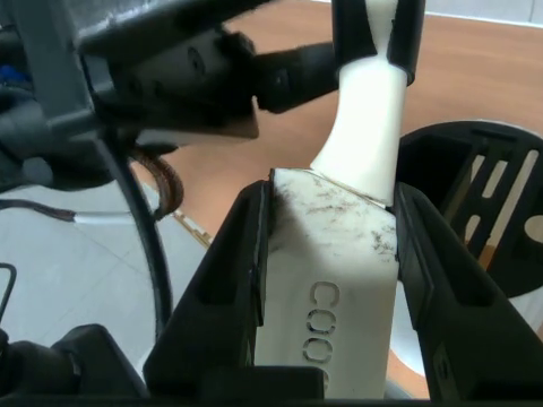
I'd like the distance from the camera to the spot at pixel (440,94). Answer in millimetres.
610 millimetres

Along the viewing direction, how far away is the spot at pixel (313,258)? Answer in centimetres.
12.3 centimetres

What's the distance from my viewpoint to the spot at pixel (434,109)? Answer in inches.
23.3 inches

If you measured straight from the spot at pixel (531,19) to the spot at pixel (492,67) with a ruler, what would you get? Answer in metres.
0.096 metres

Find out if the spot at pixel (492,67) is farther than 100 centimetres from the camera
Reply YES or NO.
NO

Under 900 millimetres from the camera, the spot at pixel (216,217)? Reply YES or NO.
YES

